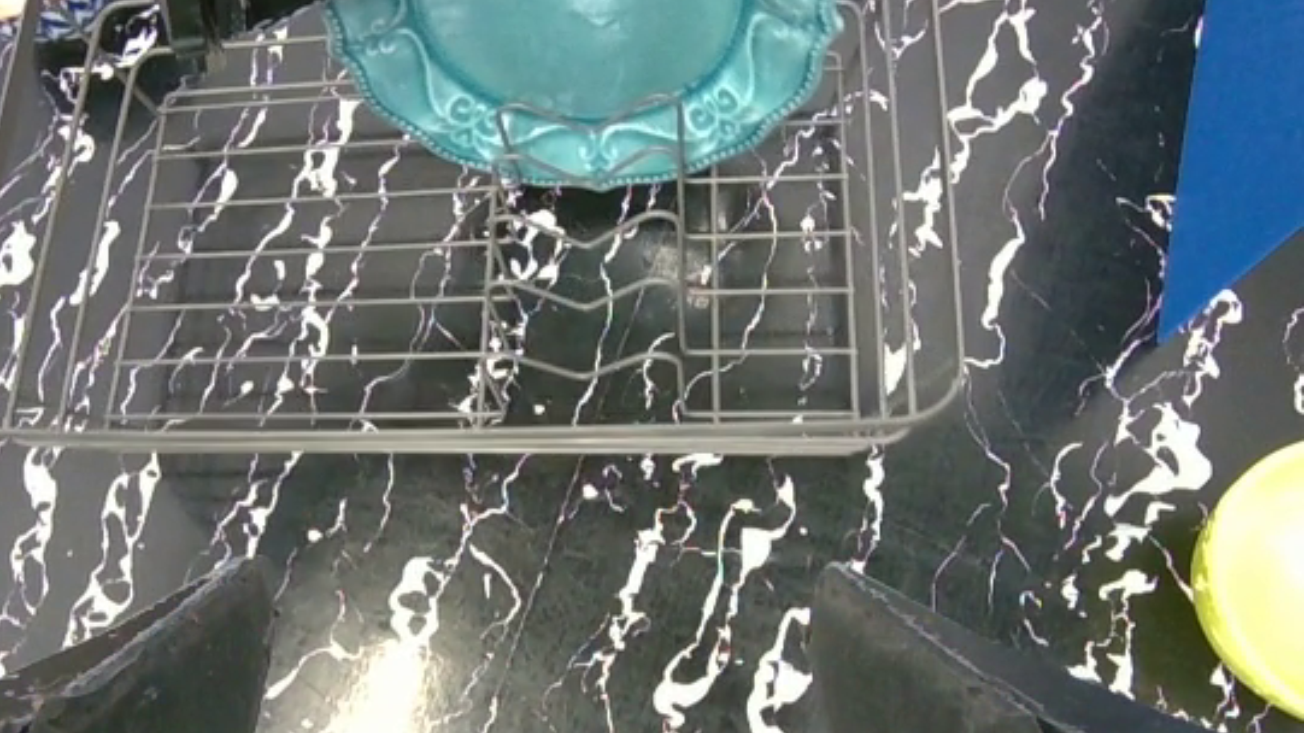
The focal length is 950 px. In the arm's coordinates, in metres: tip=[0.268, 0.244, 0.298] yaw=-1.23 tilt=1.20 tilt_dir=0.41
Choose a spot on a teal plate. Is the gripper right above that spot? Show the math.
Teal plate: at (584, 13)
Going straight down, the gripper lands at: (654, 713)
Gap right in the picture ≈ -0.008 m
Gap up in the picture ≈ 0.266 m
Picture right, in the arm's axes = (cos(yaw), sin(yaw)) = (cos(-1.23), sin(-1.23)) = (0.334, -0.942)
Picture up, in the arm's axes = (-sin(yaw), cos(yaw)) = (0.942, 0.334)
Move = gap right * picture right + gap up * picture up = -0.008 * (0.334, -0.942) + 0.266 * (0.942, 0.334) = (0.248, 0.096) m
Goal = tip + move = (0.268, 0.244) + (0.248, 0.096) = (0.516, 0.340) m
Distance to move = sqrt(0.248^2 + 0.096^2) = 0.266 m
Lined up (within 0.02 m)? 0.266 >= 0.02, so no
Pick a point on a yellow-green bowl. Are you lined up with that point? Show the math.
Yellow-green bowl: at (1247, 567)
Going straight down, the gripper lands at: (654, 713)
Gap right in the picture ≈ 0.239 m
Gap up in the picture ≈ 0.049 m
Picture right, in the arm's axes = (cos(yaw), sin(yaw)) = (cos(-1.23), sin(-1.23)) = (0.334, -0.942)
Picture up, in the arm's axes = (-sin(yaw), cos(yaw)) = (0.942, 0.334)
Move = gap right * picture right + gap up * picture up = 0.239 * (0.334, -0.942) + 0.049 * (0.942, 0.334) = (0.126, -0.209) m
Goal = tip + move = (0.268, 0.244) + (0.126, -0.209) = (0.394, 0.035) m
Distance to move = sqrt(0.126^2 + (-0.209)^2) = 0.244 m
Lined up (within 0.02 m)? 0.244 >= 0.02, so no
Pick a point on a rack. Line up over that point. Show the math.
Rack: at (288, 283)
Going straight down, the gripper lands at: (654, 713)
Gap right in the picture ≈ -0.185 m
Gap up in the picture ≈ 0.225 m
Picture right, in the arm's axes = (cos(yaw), sin(yaw)) = (cos(-1.23), sin(-1.23)) = (0.334, -0.942)
Picture up, in the arm's axes = (-sin(yaw), cos(yaw)) = (0.942, 0.334)
Move = gap right * picture right + gap up * picture up = -0.185 * (0.334, -0.942) + 0.225 * (0.942, 0.334) = (0.150, 0.249) m
Goal = tip + move = (0.268, 0.244) + (0.150, 0.249) = (0.418, 0.493) m
Distance to move = sqrt(0.150^2 + 0.249^2) = 0.291 m
Lined up before moving (within 0.02 m)? 0.291 >= 0.02, so no
